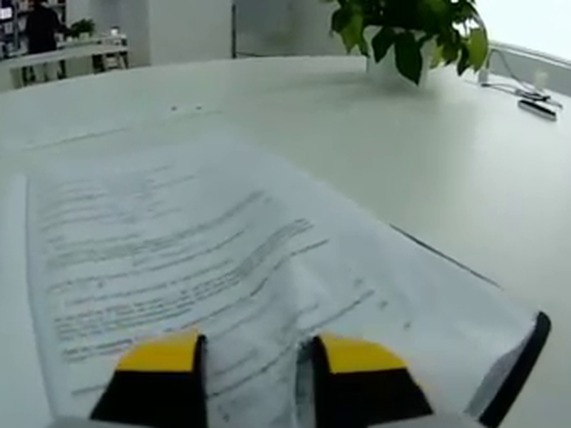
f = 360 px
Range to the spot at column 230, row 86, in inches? 23.9 inches
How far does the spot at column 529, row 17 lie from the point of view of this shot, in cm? 150.6 centimetres
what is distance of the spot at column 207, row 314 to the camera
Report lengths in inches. 5.3 inches
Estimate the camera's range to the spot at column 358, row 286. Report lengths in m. 0.151 metres
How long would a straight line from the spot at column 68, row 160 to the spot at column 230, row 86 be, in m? 0.384 metres
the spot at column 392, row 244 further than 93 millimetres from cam yes
